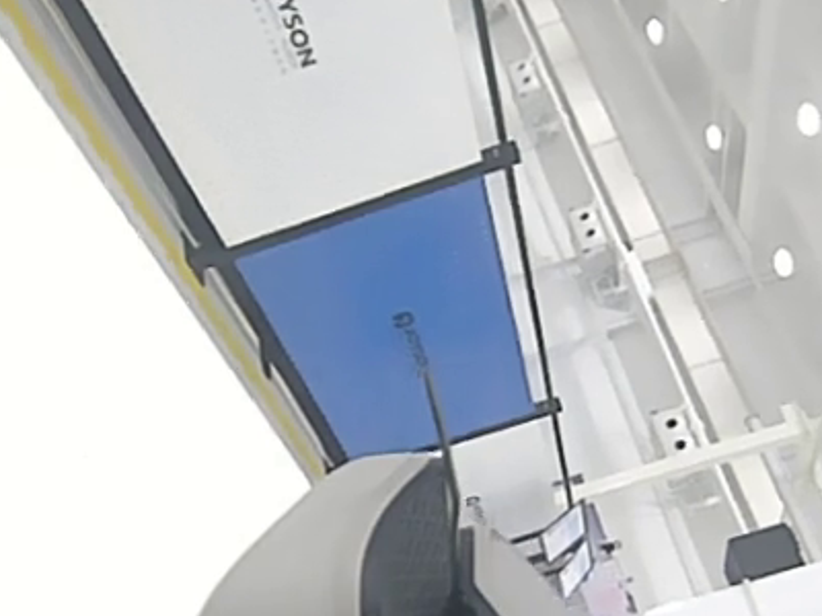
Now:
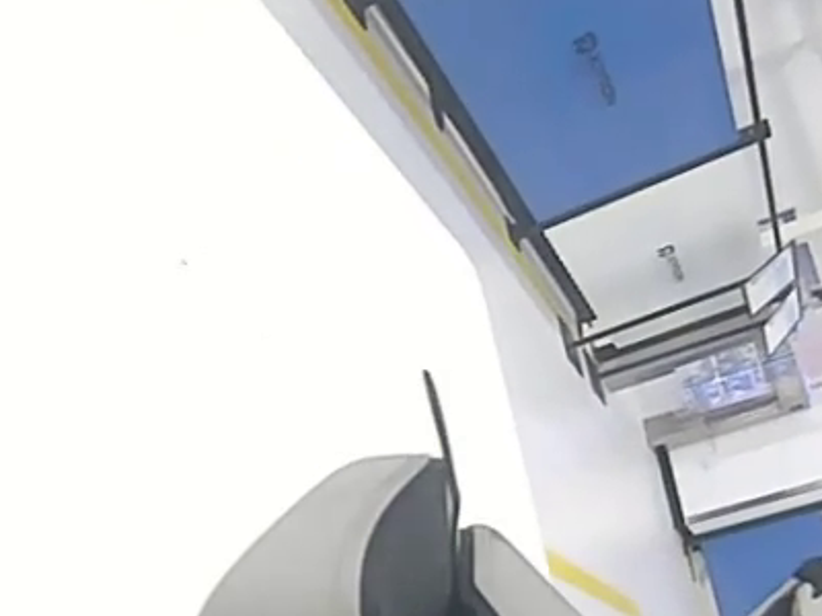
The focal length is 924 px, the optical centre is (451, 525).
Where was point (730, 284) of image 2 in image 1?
[529, 534]
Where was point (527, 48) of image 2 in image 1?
[349, 322]
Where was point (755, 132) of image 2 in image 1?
[548, 406]
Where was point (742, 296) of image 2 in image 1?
[540, 545]
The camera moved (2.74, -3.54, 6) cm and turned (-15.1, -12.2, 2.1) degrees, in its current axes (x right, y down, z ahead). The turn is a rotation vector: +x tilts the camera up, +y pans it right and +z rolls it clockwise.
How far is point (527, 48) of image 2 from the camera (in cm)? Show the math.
In image 1: (349, 322)
Lens distortion: small
With the camera's turn undone = (349, 322) rotated by (15.1, 12.2, -2.1) degrees = (534, 45)
Parallax in x = 534 − 527 = 7 px, too small to triangulate
Depth by eye ≈ 272.7 cm
